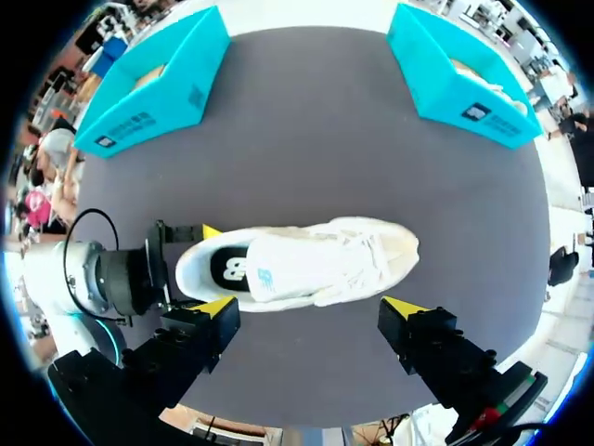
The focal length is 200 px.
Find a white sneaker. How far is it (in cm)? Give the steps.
Location: (347, 259)
Edge pixels: (293, 227), (302, 306)
Span in the image = √((302 - 293)² + (306 - 227)²) = 80 px
Physical span ≈ 8.2 cm
Distance from the camera = focal length × physical span / span in the image = 200 × 8.2 / 80 = 20.5 cm
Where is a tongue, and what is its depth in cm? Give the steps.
Location: (295, 264)
Edge pixels: (246, 270), (340, 256)
Span in the image = √((340 - 246)² + (270 - 256)²) = 95 px
Physical span ≈ 9.3 cm
Distance from the camera = focal length × physical span / span in the image = 200 × 9.3 / 95 = 19.6 cm
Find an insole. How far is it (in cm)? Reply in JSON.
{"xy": [227, 262], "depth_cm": 23.1}
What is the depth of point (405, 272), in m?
0.204
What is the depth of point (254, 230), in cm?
19.5
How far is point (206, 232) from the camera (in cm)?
22.1
